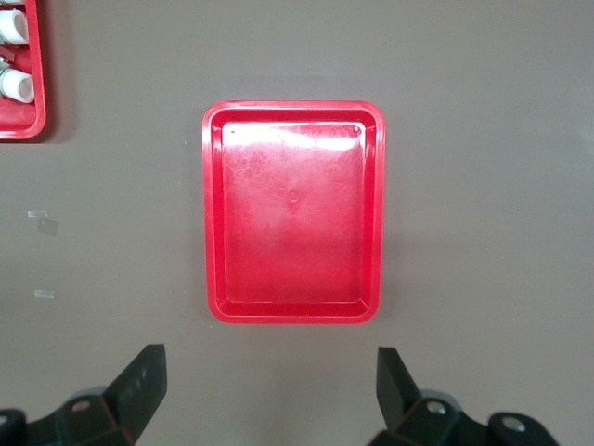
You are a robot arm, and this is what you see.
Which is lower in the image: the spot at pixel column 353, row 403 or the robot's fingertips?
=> the spot at pixel column 353, row 403
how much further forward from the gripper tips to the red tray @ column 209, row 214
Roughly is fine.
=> ~37 cm
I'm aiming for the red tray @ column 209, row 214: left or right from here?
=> left
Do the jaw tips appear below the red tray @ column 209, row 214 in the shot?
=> yes
